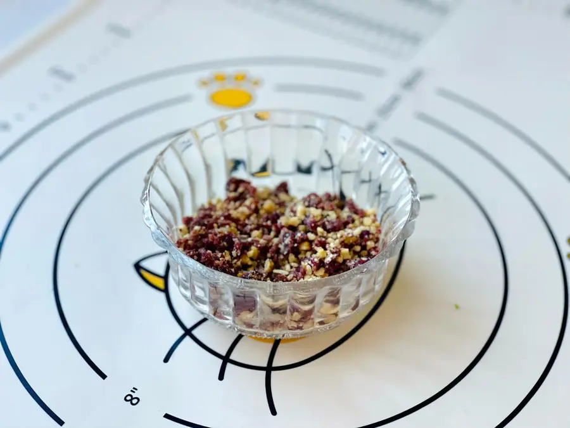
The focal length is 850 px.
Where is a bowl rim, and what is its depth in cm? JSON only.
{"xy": [279, 285], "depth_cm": 31.8}
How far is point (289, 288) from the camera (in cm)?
31.9
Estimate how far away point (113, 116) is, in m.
0.442
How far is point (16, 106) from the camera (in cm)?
44.4
